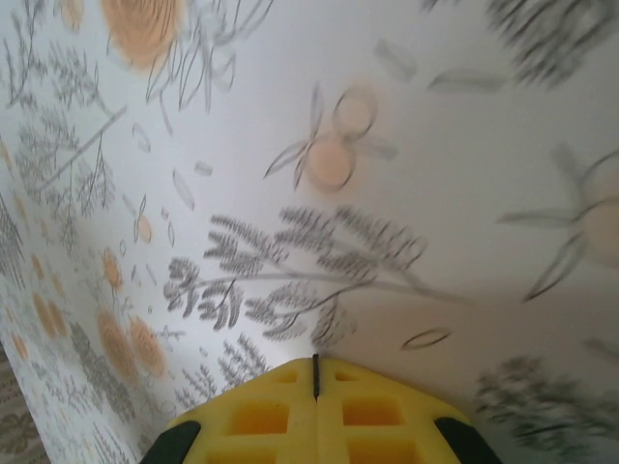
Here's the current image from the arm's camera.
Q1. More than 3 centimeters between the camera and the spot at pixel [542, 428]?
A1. yes

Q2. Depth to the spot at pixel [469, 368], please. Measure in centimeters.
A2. ~6.7 centimeters

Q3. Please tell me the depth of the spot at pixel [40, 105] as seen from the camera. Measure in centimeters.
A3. ~17.1 centimeters

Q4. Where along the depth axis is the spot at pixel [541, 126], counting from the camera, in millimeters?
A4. ~50 millimeters

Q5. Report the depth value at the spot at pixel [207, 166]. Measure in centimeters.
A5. ~10.1 centimeters

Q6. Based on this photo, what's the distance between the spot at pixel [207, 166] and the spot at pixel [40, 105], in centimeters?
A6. ~12.6 centimeters

